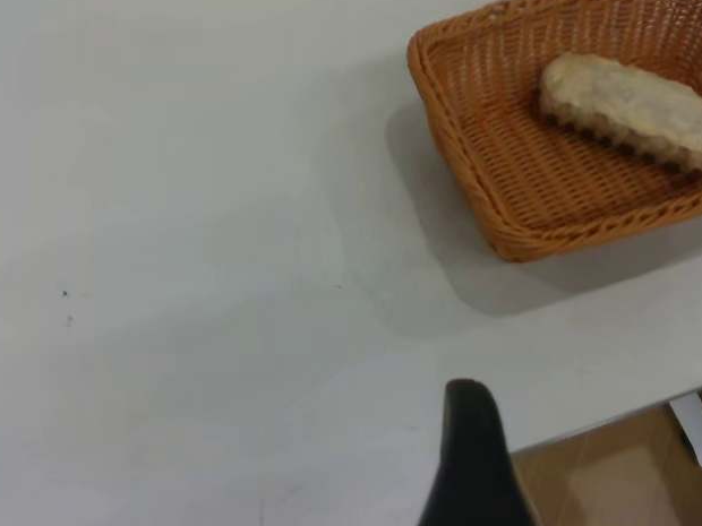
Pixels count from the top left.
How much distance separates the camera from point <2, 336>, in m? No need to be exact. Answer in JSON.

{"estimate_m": 0.48}

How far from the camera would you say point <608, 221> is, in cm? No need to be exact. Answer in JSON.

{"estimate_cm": 43}

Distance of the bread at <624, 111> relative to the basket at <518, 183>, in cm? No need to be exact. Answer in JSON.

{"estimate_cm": 9}

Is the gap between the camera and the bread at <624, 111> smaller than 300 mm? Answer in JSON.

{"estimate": false}

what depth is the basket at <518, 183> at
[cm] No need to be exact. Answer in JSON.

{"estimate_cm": 53}

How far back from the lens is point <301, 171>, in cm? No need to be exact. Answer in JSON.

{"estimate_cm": 55}

